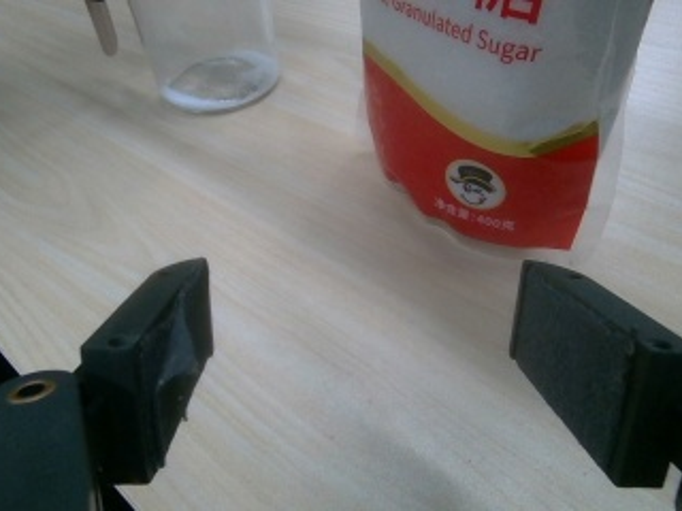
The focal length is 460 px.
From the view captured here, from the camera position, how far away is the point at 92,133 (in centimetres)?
27.9

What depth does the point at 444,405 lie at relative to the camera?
15.4 centimetres

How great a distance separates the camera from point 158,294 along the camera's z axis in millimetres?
79

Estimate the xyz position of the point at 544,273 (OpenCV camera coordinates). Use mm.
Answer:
(40, 4, 93)

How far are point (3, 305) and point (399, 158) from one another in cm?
18.3

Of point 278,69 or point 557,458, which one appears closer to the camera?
point 557,458

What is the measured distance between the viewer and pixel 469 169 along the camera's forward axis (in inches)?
6.61

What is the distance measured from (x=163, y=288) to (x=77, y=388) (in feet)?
0.078

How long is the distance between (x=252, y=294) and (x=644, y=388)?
0.476 ft

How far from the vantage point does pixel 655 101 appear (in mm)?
260

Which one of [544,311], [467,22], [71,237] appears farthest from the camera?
[71,237]

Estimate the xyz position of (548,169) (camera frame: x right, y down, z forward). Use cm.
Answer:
(6.8, -2.8, 15.4)

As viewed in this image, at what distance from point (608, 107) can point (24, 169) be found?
0.289 metres

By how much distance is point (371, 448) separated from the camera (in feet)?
0.480

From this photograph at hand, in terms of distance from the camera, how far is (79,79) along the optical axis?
1.065ft

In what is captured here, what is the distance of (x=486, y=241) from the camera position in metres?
0.196

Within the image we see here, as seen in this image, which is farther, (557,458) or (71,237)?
(71,237)

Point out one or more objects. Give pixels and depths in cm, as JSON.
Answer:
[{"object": "red-and-white pouch", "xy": [491, 118], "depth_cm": 14.8}]
